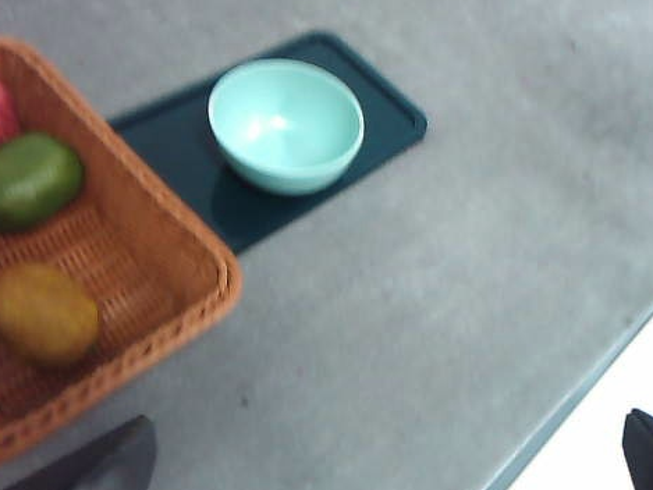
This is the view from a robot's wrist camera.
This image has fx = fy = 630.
is the wicker basket near (160, 273) within 170 millimeters of the gripper fingertips, measured straight-line? (yes/no) -> no
Will moving the gripper forward by 100 millimeters undershoot the smooth green oval fruit near (27, 178) at the fingertips? (yes/no) -> yes
So in this frame, is the gripper off to the right or the left of the smooth green oval fruit near (27, 178)? -> right
